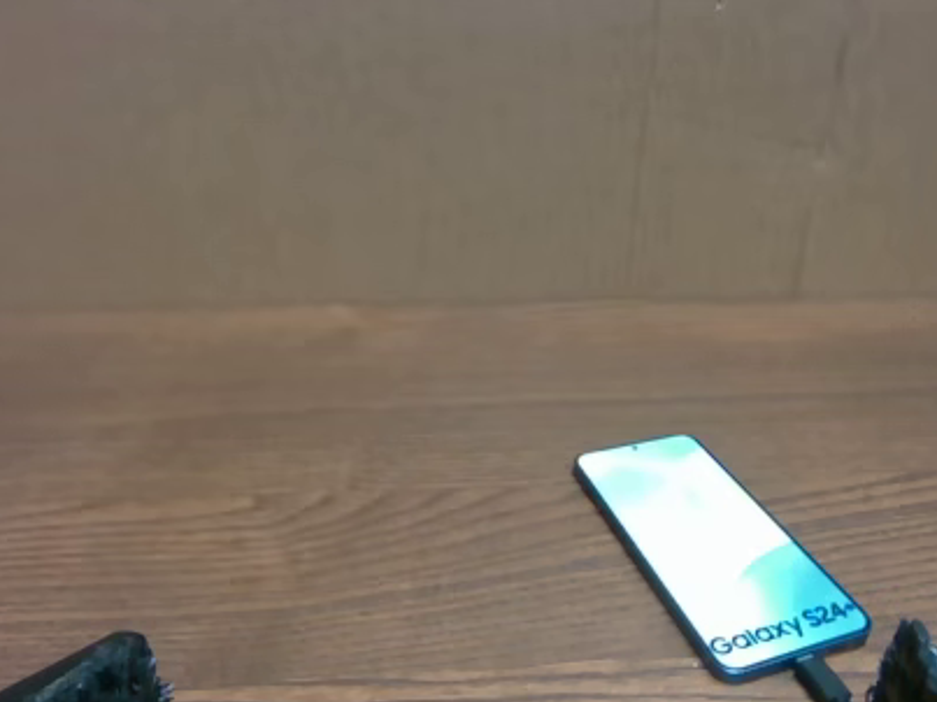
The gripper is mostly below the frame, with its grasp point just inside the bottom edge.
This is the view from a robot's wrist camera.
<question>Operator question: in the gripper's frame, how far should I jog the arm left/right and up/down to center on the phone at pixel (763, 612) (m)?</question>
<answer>0.099m to the right and 0.144m down.</answer>
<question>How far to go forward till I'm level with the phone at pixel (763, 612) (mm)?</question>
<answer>177mm.</answer>
